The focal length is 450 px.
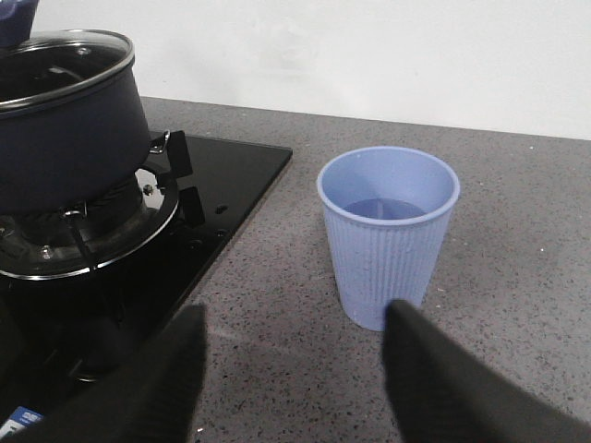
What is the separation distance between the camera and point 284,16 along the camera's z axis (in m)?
0.533

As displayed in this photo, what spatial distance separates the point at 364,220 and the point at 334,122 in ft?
1.128

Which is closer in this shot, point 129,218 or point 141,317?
point 141,317

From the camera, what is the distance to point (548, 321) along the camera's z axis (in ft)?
1.014

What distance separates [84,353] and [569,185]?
1.424 ft

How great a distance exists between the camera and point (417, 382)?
0.297ft

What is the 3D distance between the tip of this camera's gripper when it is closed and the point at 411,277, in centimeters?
16.7

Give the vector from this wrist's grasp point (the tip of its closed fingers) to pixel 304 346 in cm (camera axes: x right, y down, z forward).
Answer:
(0.3, 5.9, 18.9)

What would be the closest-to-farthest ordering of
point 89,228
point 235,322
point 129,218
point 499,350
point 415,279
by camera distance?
point 415,279 → point 499,350 → point 235,322 → point 89,228 → point 129,218

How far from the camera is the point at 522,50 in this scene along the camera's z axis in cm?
46.8

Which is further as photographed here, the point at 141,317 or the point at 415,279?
the point at 141,317

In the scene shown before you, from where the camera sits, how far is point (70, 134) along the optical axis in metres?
0.308

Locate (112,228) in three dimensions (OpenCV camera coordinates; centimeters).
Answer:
(-15.9, 1.4, 38.7)

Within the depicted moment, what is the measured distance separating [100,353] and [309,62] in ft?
1.316

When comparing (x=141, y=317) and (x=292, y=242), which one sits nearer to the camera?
(x=141, y=317)

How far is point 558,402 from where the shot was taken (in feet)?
0.865

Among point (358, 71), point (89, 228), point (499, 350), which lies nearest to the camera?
point (499, 350)

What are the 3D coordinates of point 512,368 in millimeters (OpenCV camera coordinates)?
(133, 97, 283)

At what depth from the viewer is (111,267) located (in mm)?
371

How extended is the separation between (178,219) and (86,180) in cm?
10.3

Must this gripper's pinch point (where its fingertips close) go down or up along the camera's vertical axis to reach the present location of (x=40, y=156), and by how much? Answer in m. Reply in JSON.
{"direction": "up", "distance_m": 0.068}

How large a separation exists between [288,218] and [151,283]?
133mm

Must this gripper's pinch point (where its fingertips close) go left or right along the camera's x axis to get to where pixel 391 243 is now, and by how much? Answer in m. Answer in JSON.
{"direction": "right", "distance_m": 0.050}

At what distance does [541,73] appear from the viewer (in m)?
0.474

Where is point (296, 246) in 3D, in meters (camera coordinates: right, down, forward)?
(-0.002, 0.030, 0.387)

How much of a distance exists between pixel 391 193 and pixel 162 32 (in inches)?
17.36

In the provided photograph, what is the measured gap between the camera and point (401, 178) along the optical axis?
303 millimetres
